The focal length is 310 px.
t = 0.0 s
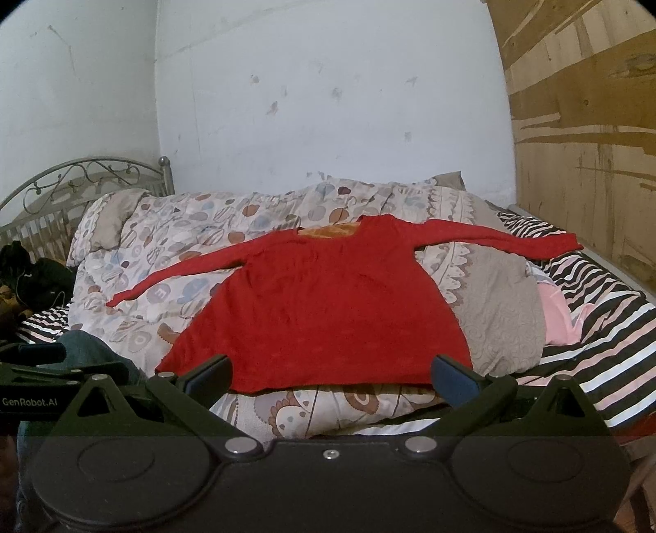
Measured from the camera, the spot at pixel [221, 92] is 65.5 inches away.
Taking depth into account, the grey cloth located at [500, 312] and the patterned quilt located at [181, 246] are 32.0 inches apart.
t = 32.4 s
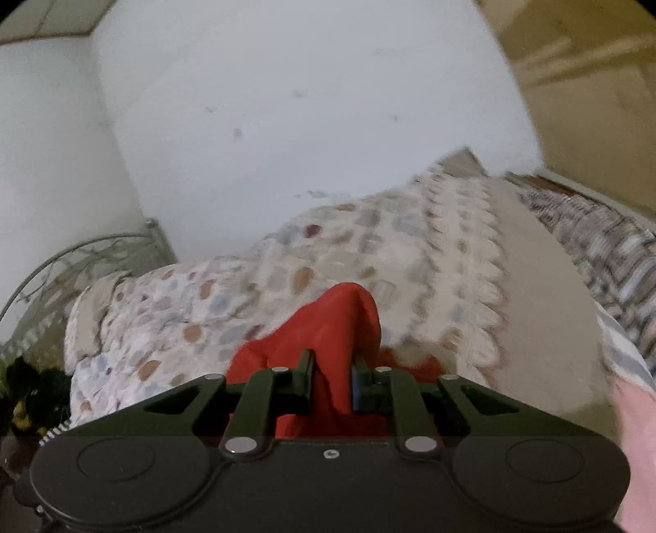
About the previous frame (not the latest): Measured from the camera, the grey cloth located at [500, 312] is 13.3 inches away.
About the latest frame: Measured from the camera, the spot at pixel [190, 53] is 50.3 inches away.
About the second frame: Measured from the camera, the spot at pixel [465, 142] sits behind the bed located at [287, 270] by 20.9 inches.
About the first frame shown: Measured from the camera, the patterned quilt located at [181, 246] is 31.9 inches away.
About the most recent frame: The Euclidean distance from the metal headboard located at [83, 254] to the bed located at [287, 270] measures 62.0 inches.
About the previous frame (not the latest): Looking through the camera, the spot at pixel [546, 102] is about 33.2 inches away.
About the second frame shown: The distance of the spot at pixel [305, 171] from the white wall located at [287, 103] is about 14.7 inches.
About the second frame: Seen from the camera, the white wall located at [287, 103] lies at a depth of 51.7 inches.
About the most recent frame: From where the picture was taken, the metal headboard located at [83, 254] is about 53.9 inches away.
